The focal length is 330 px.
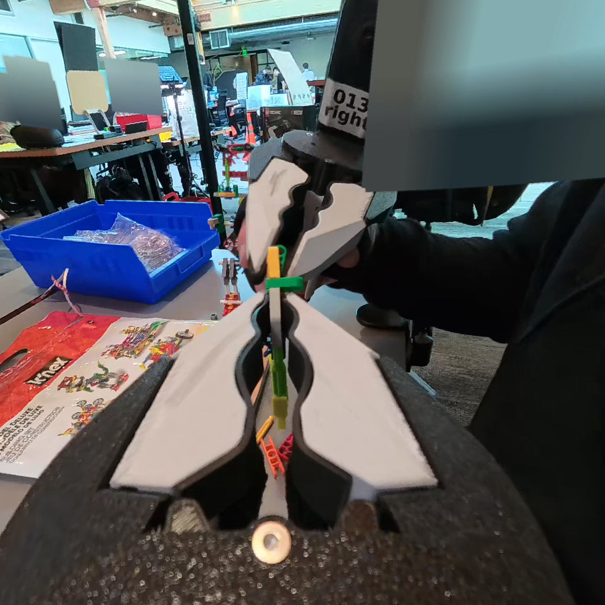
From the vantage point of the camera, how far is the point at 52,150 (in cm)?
182.0

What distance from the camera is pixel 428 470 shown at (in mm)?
65

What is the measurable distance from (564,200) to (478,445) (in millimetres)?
318

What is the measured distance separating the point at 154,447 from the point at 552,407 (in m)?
0.27

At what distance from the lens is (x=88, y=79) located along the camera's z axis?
221.1cm

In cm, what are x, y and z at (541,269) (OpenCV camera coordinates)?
(20.1, -2.6, 30.5)

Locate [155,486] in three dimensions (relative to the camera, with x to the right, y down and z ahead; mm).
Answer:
(-28, 35, 58)

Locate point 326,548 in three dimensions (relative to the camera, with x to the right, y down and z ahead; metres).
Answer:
(0.003, 0.037, 0.048)

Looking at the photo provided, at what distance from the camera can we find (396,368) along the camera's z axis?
0.301 ft

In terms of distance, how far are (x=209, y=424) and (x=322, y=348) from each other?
0.04 m

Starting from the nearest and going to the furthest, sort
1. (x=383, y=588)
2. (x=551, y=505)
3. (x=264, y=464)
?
(x=383, y=588) → (x=551, y=505) → (x=264, y=464)

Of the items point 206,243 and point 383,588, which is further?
point 206,243

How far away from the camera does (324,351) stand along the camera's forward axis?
3.83 inches

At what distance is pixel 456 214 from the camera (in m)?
1.88

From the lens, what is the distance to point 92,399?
0.33 m

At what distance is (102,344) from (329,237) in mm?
386

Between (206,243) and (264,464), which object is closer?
(264,464)

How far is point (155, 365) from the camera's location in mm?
88

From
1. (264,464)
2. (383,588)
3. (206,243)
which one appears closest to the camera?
(383,588)

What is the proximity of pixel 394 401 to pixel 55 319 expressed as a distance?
54.4cm

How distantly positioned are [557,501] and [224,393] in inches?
9.67

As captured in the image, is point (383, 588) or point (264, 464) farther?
point (264, 464)

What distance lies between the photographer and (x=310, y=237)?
0.15 meters
